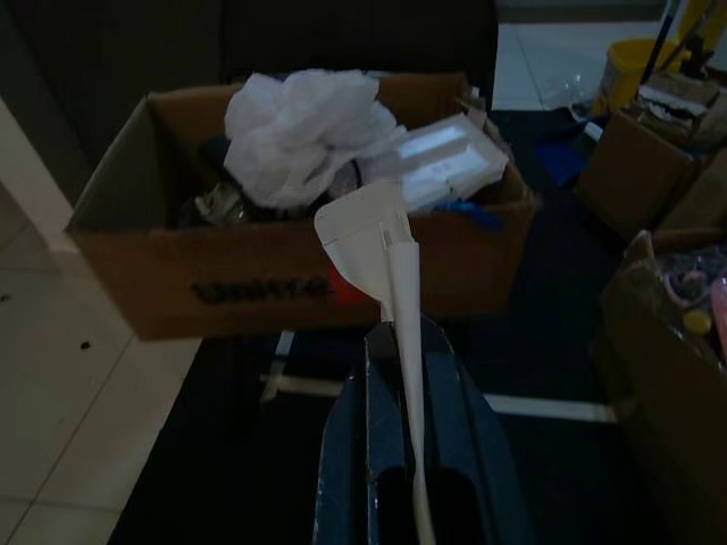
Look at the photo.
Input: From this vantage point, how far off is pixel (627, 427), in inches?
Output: Maybe 32.2 inches.
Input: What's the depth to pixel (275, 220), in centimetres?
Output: Somewhere near 46.5 centimetres.
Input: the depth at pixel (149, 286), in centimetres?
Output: Its depth is about 47.9 centimetres.
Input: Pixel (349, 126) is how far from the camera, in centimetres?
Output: 43.2 centimetres.
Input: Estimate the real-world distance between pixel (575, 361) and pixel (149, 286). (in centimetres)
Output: Roughly 82.6 centimetres in a straight line.
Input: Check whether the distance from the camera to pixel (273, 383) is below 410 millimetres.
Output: No.
